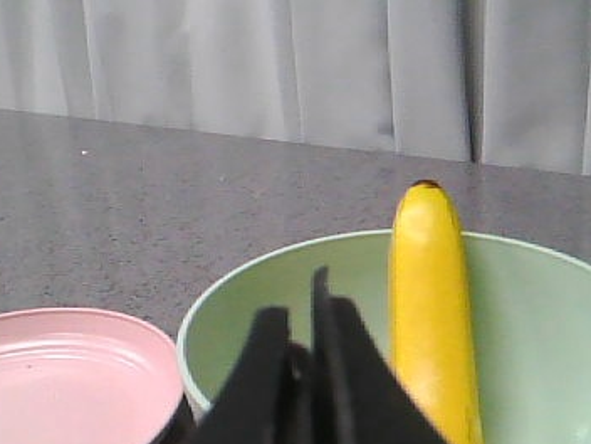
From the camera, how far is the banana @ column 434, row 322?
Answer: Roughly 39.4 cm.
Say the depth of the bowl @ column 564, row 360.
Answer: The depth is 40.4 cm.
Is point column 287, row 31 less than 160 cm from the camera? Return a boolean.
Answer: True
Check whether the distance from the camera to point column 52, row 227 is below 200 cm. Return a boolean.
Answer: True
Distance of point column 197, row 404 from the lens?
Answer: Close to 32.1 cm.
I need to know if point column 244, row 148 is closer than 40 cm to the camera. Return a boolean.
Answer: False
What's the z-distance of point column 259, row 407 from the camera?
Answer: Roughly 8.8 cm from the viewpoint.
